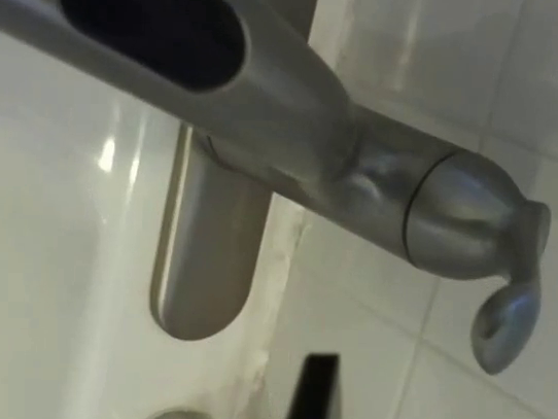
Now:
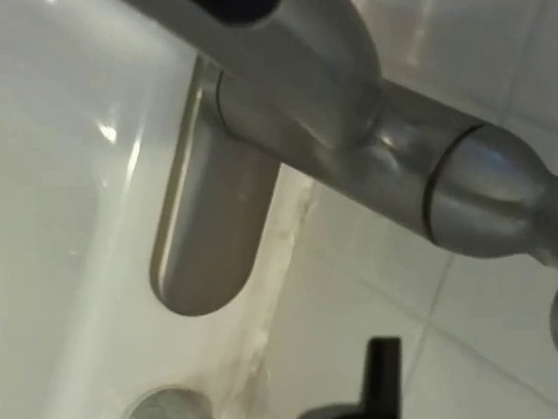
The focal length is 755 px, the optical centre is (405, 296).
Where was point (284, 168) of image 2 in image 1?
[275, 196]
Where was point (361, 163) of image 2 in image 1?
[344, 192]
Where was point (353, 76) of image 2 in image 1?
[324, 120]
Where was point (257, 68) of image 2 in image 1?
[227, 124]
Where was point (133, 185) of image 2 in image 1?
[130, 216]
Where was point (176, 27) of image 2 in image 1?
[146, 96]
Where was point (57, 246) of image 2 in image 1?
[59, 278]
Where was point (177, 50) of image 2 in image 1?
hidden
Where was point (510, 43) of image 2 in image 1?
[487, 67]
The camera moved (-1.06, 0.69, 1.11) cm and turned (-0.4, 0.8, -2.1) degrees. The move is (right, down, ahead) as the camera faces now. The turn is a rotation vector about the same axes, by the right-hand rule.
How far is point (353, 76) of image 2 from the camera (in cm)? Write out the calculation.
In image 1: (324, 120)
Lens distortion: small
Corrected for the turn = (324, 120) rotated by (0.4, -0.8, 2.1) degrees = (320, 111)
Parallax in y = 111 - 76 = 35 px
Pixels from centre = 111 - 296 = -185 px
Depth = (focal length · move down - pixels from centre · move ahead) / parallax = (755 · 0.69 - (-185) · 1.11) / 35 = (520.95 - (-205.35)) / 35 = 726.3 / 35 = 20.8 cm
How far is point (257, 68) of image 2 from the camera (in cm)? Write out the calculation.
In image 1: (227, 124)
Lens distortion: small
Corrected for the turn = (227, 124) rotated by (0.4, -0.8, 2.1) degrees = (222, 111)
Parallax in y = 111 - 68 = 43 px
Pixels from centre = 111 - 296 = -185 px
Depth = (focal length · move down - pixels from centre · move ahead) / parallax = (755 · 0.69 - (-185) · 1.11) / 43 = (520.95 - (-205.35)) / 43 = 726.3 / 43 = 16.9 cm
